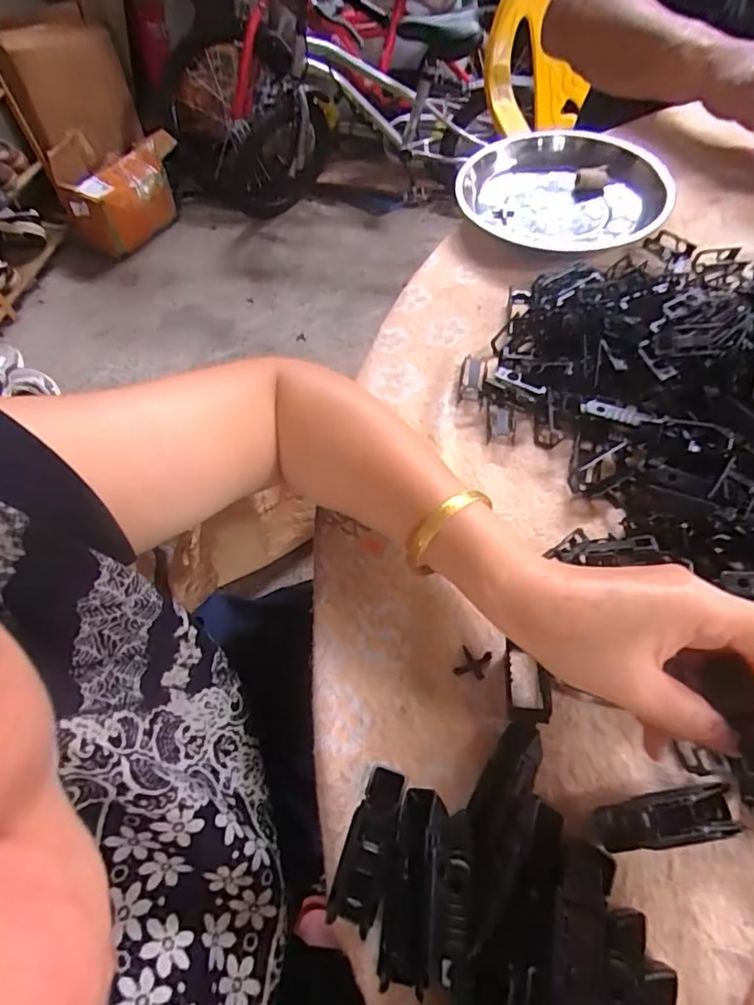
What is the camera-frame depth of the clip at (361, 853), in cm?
25.4
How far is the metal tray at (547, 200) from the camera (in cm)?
48.5
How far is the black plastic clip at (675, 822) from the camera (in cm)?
24.9
